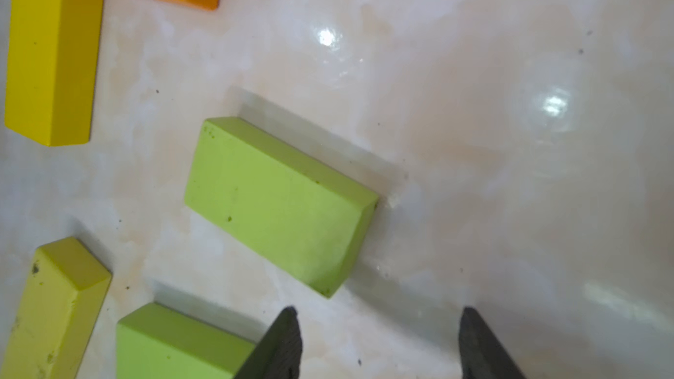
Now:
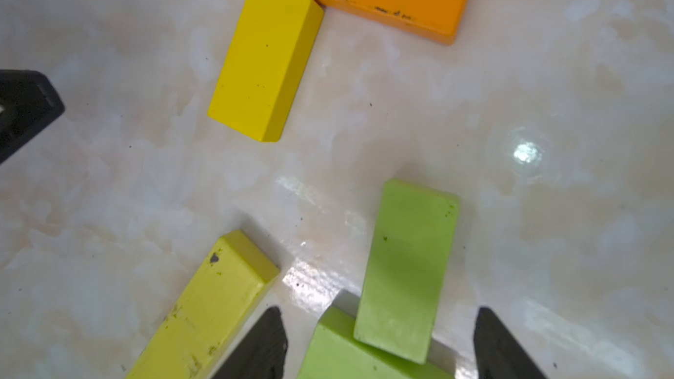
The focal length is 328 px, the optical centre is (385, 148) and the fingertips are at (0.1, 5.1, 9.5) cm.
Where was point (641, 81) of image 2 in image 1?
[411, 18]
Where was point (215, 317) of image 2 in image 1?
[47, 326]
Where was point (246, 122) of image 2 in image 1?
[34, 128]
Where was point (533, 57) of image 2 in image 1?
[296, 9]
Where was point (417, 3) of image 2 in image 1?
out of view
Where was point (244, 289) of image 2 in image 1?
[63, 298]
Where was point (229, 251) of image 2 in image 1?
[46, 261]
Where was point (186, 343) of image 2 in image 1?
[30, 352]
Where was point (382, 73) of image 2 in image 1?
[162, 55]
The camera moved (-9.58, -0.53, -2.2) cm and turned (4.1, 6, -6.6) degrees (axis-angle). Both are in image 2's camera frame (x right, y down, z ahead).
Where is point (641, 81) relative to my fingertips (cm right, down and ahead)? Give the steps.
Match in image 1: (411, 18)
Lens distortion: small
Corrected for the turn = (411, 18) rotated by (-4.1, -6, 6.6) degrees = (389, 47)
Disparity in x = 389 - 641 = -252 px
Pixels from centre = 389 - 385 = 4 px
Depth = (focal length * move right - pixels from centre * move ahead) / disparity = (328 * (-9.58) - 4 * (-2.2)) / (-252) = (-3142.24 - (-8.8)) / (-252) = -3133.44 / (-252) = 12.4 cm
Right of the camera = (x - centre x) * depth / focal length = (641 - 385) * 12.4 / 328 = 9.7 cm
Down from the camera = (y - centre y) * depth / focal length = (81 - 148) * 12.4 / 328 = -2.5 cm
From the fingertips = (right, down, depth) - fingertips = (9.7, -2.5, 12.4) - (0.1, 5.1, 9.5) = (9.6, -7.6, 2.9) cm
Between the fingers? no
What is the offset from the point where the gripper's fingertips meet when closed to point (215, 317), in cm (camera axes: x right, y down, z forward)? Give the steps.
Match in image 1: (47, 326)
Lens distortion: small
Corrected for the turn = (47, 326) rotated by (-4.1, -6, 6.6) degrees = (-75, 334)
Disparity in x = -75 - 215 = -290 px
Pixels from centre = -75 - 385 = -460 px
Depth = (focal length * move right - pixels from centre * move ahead) / disparity = (328 * (-9.58) - (-460) * (-2.2)) / (-290) = (-3142.24 - 1012) / (-290) = -4154.24 / (-290) = 14.3 cm
Right of the camera ≈ -7.4 cm
Down from the camera ≈ 6.9 cm
From the fingertips = (right, down, depth) - fingertips = (-7.4, 6.9, 14.3) - (0.1, 5.1, 9.5) = (-7.5, 1.8, 4.8) cm
Between the fingers? no
